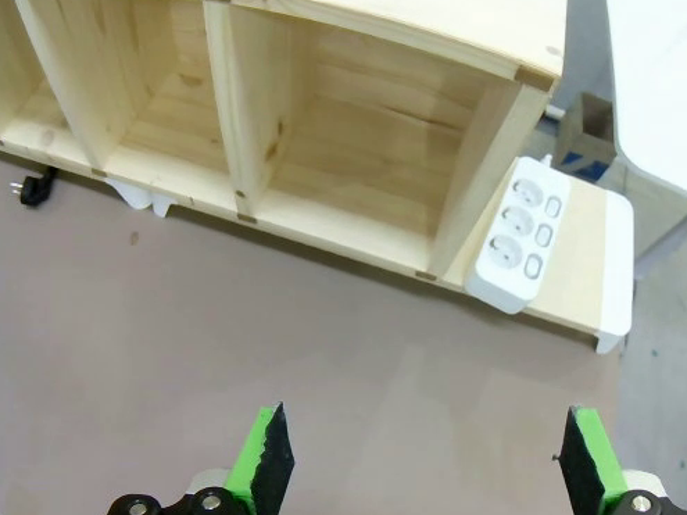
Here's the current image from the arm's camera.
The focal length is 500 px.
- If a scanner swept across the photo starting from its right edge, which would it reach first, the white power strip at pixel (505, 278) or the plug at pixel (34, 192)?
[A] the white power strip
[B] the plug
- [A] the white power strip
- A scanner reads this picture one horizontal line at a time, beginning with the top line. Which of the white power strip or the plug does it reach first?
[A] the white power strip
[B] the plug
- [B] the plug
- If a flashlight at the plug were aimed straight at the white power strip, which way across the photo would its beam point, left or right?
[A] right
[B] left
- [A] right
